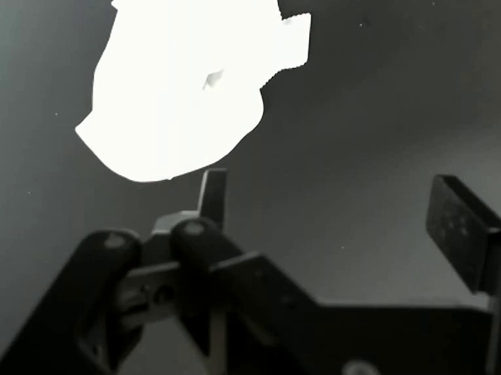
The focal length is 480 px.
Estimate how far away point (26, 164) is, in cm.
36.9
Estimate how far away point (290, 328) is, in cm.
8.0
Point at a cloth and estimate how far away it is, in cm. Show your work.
Position in the image: (179, 74)
Edges: (115, 16), (256, 125)
Size in pixels = sqrt((256 - 115)^2 + (125 - 16)^2) = 178 px
Actual size: about 13.3 cm
Depth = focal length * actual size / size in pixels = 480 * 13.3 / 178 = 35.9 cm
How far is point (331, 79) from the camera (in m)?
0.381
